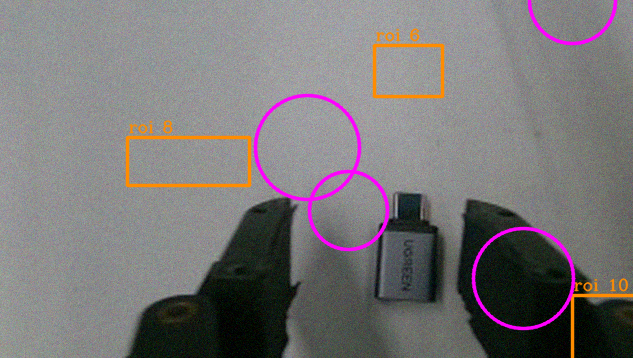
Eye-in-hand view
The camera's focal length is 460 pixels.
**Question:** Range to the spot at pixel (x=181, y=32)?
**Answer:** It's about 140mm away.

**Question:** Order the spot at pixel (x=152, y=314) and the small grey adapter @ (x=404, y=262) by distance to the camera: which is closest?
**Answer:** The spot at pixel (x=152, y=314).

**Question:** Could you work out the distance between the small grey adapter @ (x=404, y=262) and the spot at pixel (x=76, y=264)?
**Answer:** The distance is about 88mm.

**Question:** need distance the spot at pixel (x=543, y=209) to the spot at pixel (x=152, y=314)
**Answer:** My estimate is 96mm.

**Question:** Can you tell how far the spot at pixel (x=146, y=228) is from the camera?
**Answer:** I'd say 125mm.

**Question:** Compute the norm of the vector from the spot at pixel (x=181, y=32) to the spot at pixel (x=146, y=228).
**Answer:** approx 59mm

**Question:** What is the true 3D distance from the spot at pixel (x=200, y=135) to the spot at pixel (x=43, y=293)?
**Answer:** About 60mm.

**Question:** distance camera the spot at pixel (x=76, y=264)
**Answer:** Roughly 125mm from the viewpoint.

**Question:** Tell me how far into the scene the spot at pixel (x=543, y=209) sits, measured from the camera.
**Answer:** Roughly 114mm from the viewpoint.

